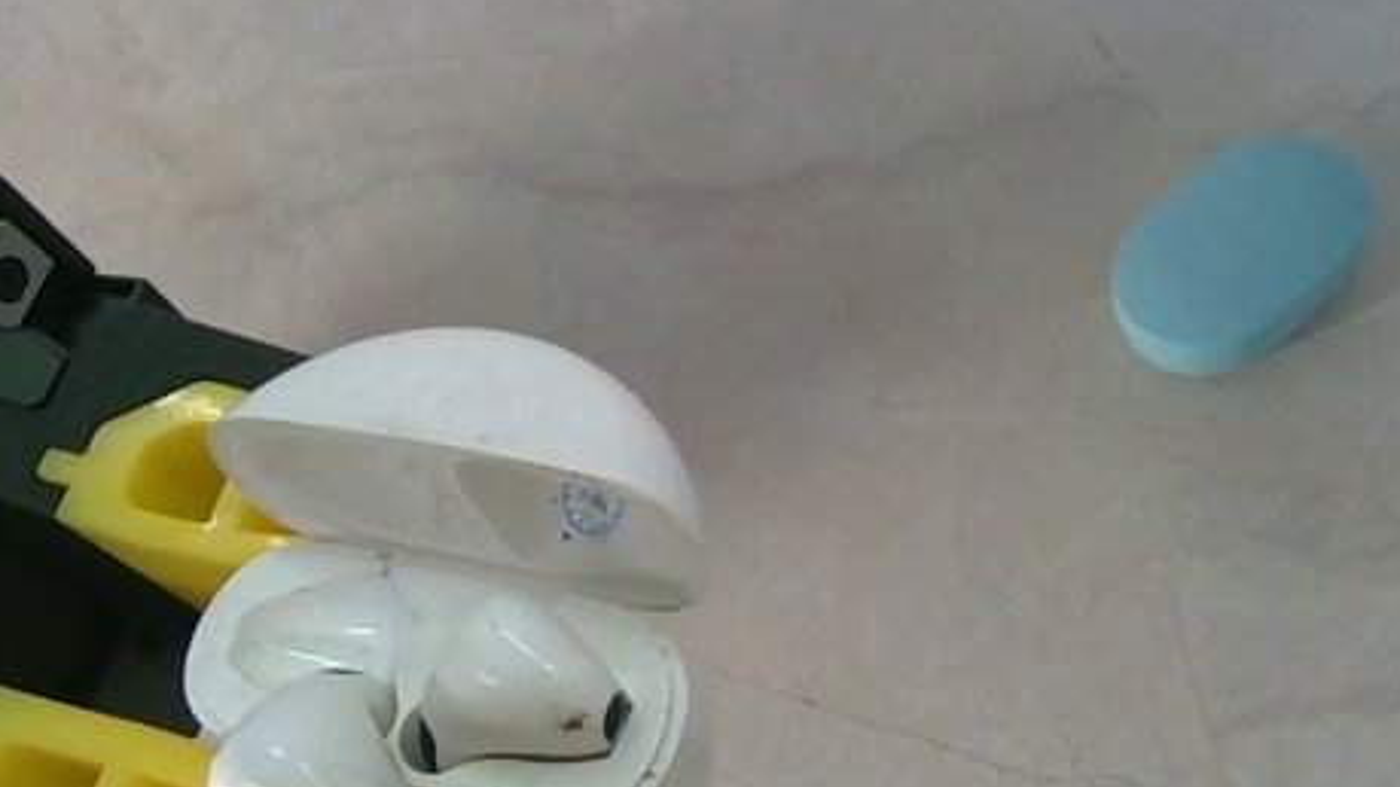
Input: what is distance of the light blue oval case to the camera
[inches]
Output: 10.6 inches
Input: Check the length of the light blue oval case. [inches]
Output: 2.4 inches
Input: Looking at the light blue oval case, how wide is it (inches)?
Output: 1.7 inches
